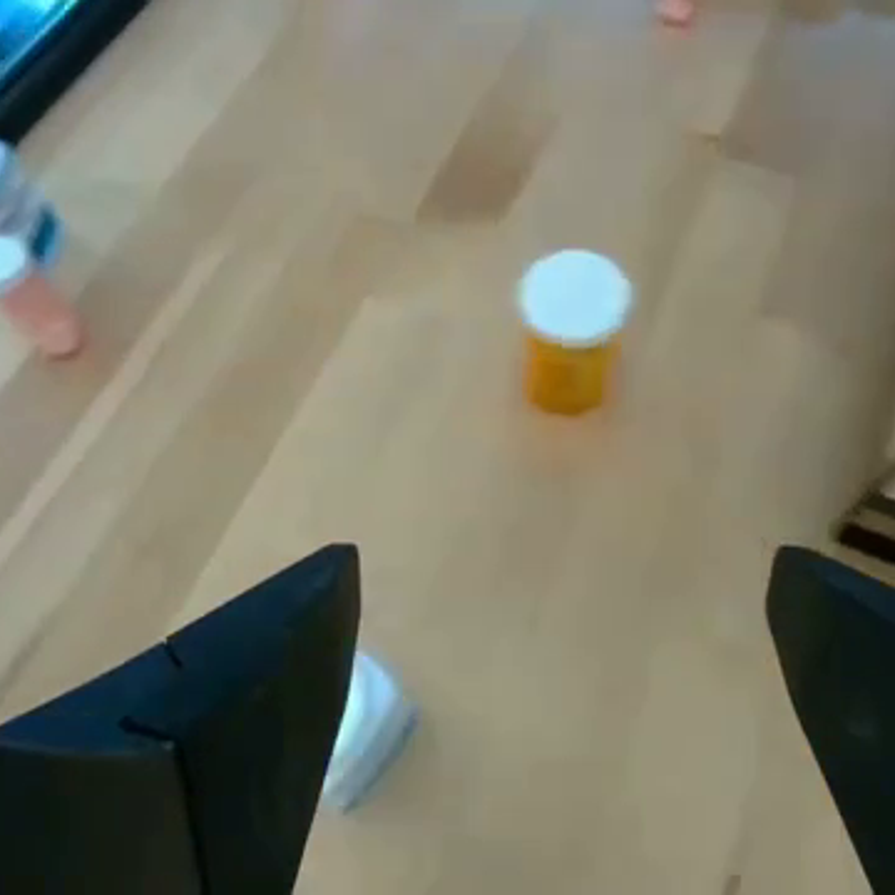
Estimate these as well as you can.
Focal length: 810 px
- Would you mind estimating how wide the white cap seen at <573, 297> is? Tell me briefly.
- Approximately 45 mm.
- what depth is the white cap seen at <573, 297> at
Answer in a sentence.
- That's 324 mm.
